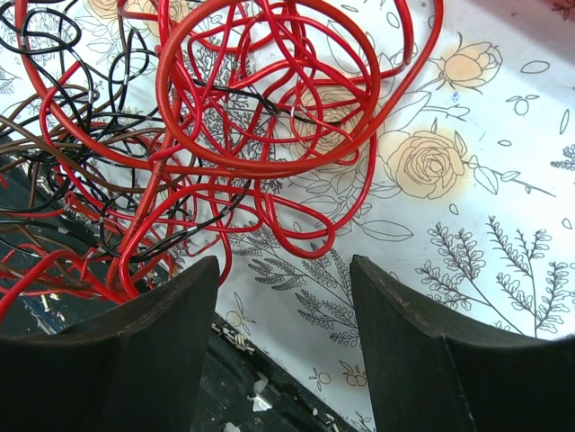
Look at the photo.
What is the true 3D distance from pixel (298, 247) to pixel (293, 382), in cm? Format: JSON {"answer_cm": 7.5}
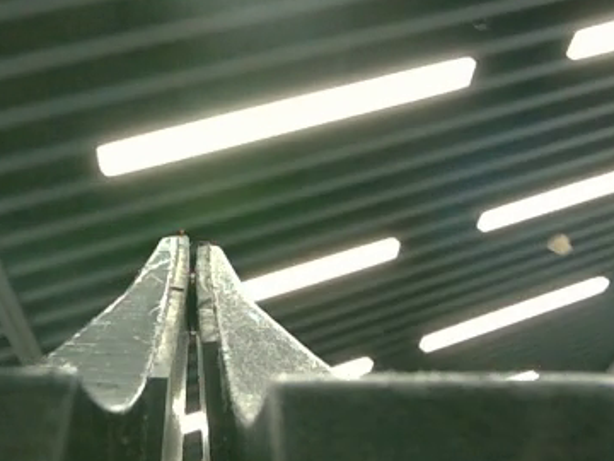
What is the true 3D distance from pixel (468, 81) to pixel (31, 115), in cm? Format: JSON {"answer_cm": 140.6}
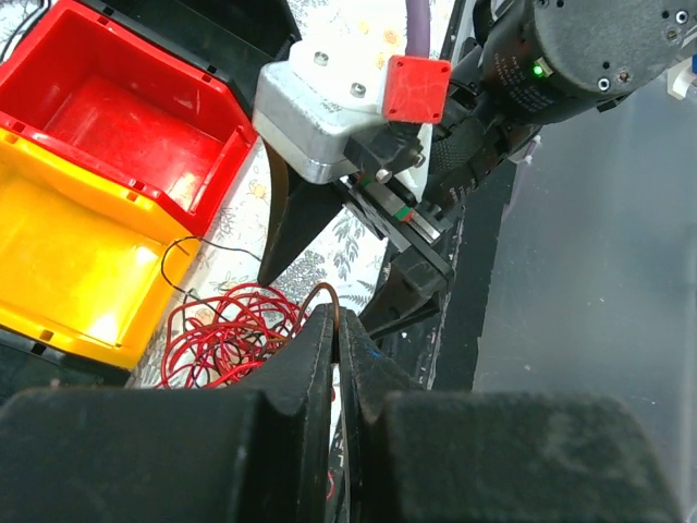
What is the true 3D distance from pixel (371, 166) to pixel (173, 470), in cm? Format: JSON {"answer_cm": 12.3}
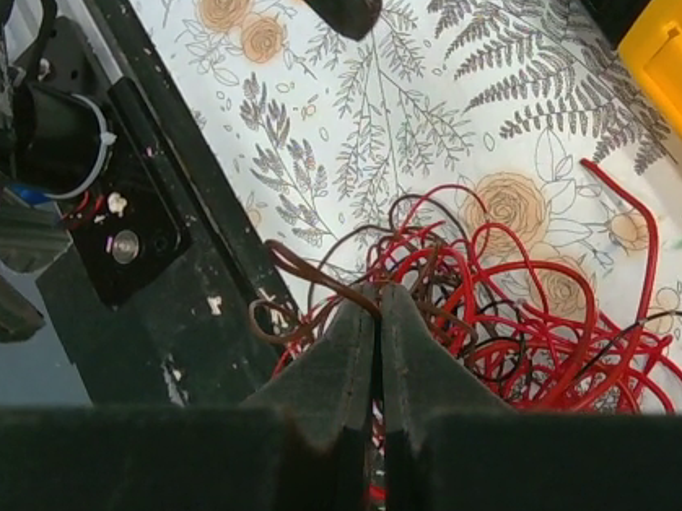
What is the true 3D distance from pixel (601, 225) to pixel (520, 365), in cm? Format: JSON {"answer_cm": 7.1}
